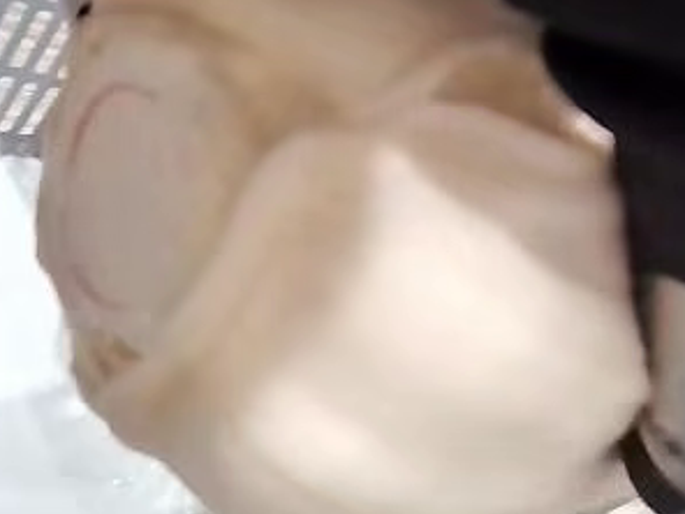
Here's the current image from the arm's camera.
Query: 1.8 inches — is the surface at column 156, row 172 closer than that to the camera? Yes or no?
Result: No.
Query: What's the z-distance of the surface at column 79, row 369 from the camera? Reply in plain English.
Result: That's 3.8 inches.
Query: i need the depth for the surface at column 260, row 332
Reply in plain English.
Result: Approximately 3.1 inches.
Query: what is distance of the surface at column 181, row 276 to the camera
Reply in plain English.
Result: Close to 3.3 inches.
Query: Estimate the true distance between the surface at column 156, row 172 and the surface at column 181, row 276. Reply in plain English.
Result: It comes to 0.5 inches.
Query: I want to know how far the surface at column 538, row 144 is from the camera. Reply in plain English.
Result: I'd estimate 2.6 inches.
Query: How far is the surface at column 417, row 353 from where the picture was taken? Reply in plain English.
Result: 2.9 inches, roughly.
